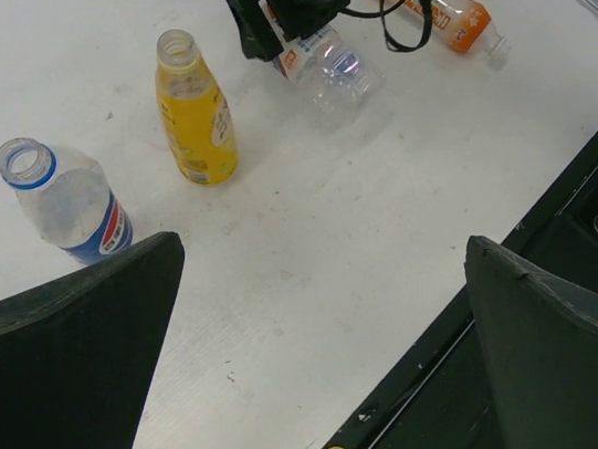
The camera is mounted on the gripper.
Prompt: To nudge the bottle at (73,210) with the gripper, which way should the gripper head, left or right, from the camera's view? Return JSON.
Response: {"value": "left"}

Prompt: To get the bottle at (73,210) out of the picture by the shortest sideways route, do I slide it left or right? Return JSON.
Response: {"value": "left"}

